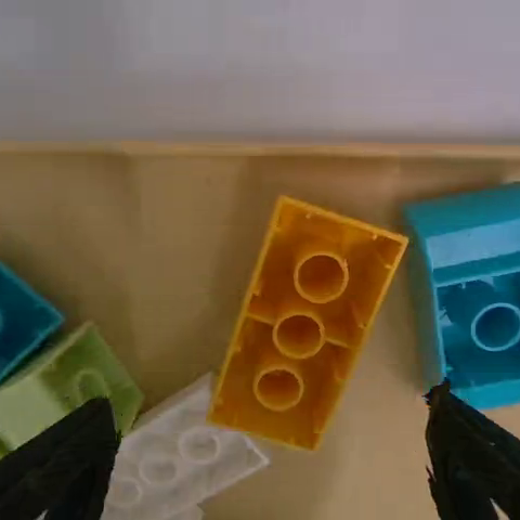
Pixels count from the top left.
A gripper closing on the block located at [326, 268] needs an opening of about 0.033 metres.
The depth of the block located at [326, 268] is 0.112 metres.
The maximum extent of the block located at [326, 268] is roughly 0.064 metres.
